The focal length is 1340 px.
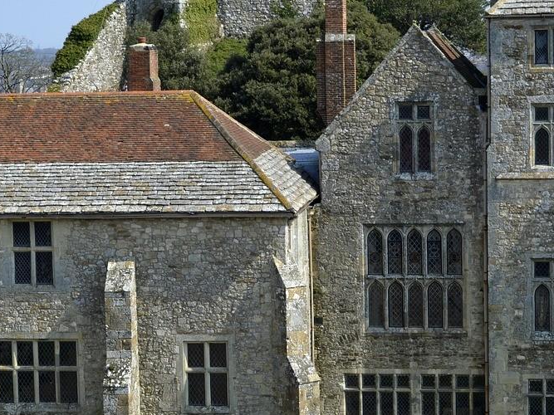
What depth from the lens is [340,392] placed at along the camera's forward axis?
31.2 metres

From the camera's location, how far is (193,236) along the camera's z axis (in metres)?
29.0

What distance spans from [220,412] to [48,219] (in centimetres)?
567

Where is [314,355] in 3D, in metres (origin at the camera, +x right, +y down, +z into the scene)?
(0.87, 3.44, 31.15)

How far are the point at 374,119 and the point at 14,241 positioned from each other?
27.8ft

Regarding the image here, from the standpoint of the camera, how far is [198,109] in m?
30.8

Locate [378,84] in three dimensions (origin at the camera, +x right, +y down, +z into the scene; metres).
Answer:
(2.29, -2.79, 30.19)

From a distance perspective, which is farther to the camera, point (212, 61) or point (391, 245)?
point (212, 61)

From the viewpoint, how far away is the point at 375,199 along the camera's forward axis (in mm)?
30557

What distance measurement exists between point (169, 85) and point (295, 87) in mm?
6962

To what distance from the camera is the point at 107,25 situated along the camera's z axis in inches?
2610

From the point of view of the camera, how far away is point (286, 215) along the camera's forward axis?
28.4m

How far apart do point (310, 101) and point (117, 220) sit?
30.8 m

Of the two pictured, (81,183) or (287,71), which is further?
(287,71)

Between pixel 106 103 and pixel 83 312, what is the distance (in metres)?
5.14

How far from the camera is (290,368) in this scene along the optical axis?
2874 centimetres

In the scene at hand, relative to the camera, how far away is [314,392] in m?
29.1

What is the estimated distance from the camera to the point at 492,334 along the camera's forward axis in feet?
99.1

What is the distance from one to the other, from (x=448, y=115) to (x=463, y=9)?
4003 centimetres

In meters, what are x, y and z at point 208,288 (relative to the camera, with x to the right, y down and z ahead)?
(-1.49, 1.75, 29.07)
